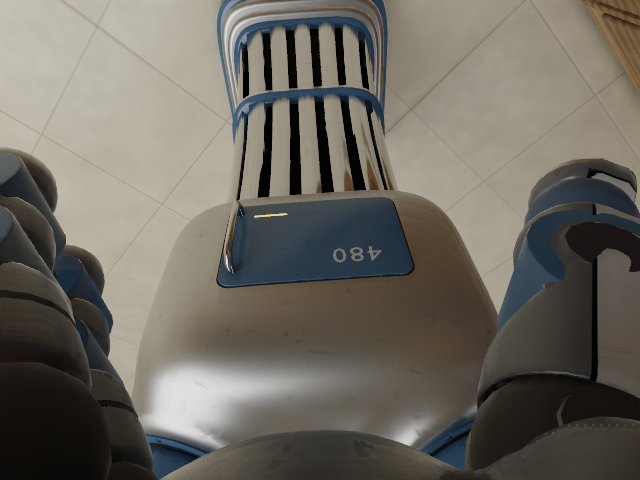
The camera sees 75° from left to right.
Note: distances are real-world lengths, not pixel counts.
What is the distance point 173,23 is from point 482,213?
133.3 centimetres

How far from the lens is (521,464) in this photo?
1.76 inches

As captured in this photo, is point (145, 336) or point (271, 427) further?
point (145, 336)

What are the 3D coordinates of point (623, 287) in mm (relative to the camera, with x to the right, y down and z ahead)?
(49, 8, 67)

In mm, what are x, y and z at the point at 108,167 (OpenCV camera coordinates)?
(-774, -265, 1516)

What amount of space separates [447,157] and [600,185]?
154.9 cm

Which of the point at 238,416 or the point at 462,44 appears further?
the point at 462,44

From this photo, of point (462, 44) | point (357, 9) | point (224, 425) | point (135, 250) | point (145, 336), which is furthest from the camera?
point (135, 250)

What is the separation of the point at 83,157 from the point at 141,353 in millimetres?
1378

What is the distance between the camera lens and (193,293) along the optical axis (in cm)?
37.6

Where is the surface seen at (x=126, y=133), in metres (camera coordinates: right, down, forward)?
(-0.670, -0.369, 1.436)

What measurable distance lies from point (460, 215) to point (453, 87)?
21.85 inches

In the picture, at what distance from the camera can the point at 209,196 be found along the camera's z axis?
1.617 m

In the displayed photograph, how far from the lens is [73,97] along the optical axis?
1349mm

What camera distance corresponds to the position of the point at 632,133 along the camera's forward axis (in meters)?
1.529

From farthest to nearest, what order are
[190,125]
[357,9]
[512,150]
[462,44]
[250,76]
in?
[512,150], [190,125], [462,44], [357,9], [250,76]

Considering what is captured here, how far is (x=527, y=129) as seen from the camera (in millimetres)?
1498

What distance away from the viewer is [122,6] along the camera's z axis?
1191 millimetres

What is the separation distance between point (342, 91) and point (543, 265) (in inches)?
30.19

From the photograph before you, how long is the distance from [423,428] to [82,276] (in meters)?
0.301

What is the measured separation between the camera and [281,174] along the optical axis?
23.67 inches

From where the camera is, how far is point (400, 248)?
0.400 meters
